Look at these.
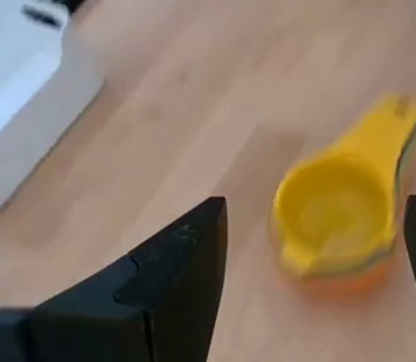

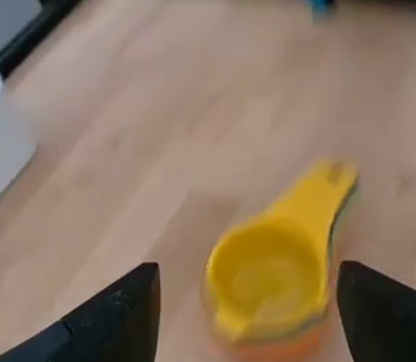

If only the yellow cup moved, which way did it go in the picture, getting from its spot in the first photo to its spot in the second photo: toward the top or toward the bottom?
Toward the bottom
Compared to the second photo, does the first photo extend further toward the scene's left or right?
Left
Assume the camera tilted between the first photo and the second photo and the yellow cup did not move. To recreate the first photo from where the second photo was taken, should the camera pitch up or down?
Down
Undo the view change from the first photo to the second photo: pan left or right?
Left
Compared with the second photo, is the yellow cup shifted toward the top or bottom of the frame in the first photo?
Top
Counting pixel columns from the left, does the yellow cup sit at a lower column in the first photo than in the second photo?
No
